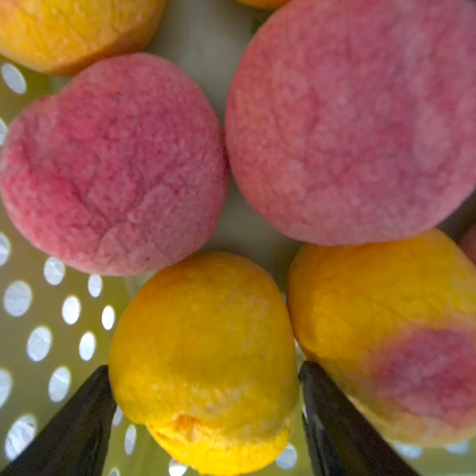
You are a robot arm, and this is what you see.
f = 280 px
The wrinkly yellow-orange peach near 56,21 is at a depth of 2.5 in.
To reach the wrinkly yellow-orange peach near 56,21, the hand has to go left.
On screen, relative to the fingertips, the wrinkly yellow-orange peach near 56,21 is higher.
